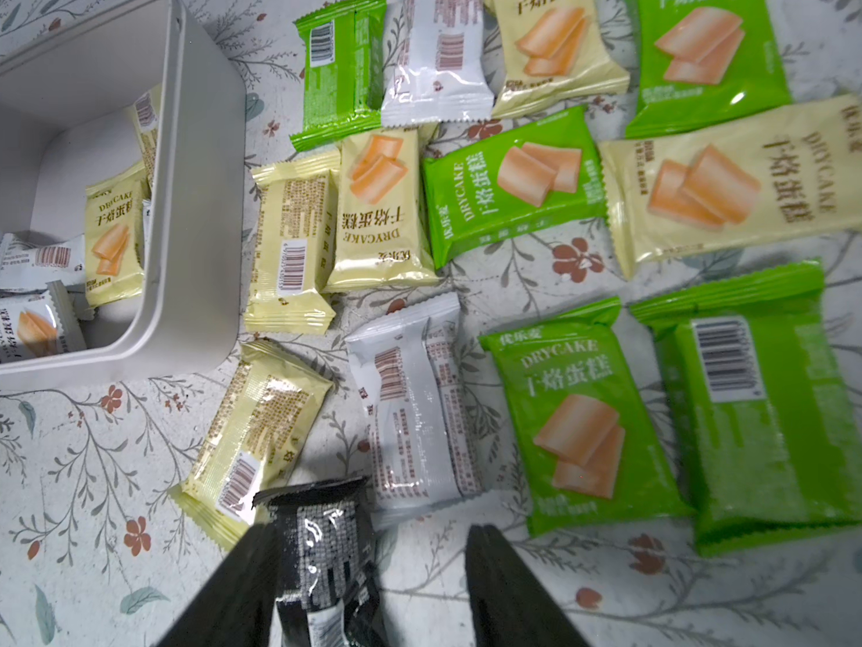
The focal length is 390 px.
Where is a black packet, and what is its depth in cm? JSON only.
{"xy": [332, 625], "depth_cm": 14.5}
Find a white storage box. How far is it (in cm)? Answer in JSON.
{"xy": [38, 133], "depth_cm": 29.7}
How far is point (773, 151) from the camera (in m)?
0.137
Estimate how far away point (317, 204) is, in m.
0.196
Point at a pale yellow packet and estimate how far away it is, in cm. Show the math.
Position in the image: (778, 175)
Edge pixels: (740, 119), (757, 244)
Span in pixels = √((757 − 740)² + (244 − 119)²) = 126 px
Actual span ≈ 4.4 cm
Depth = focal length × actual span ÷ span in pixels = 390 × 4.4 ÷ 126 = 13.6 cm
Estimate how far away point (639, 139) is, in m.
0.159
